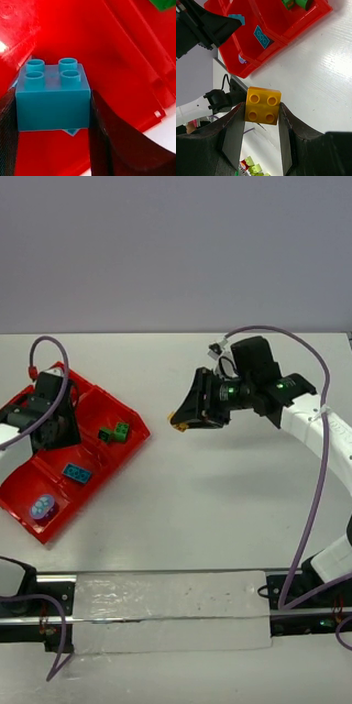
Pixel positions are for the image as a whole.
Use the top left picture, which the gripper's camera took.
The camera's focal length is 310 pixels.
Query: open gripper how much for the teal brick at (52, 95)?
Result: roughly 3.1cm
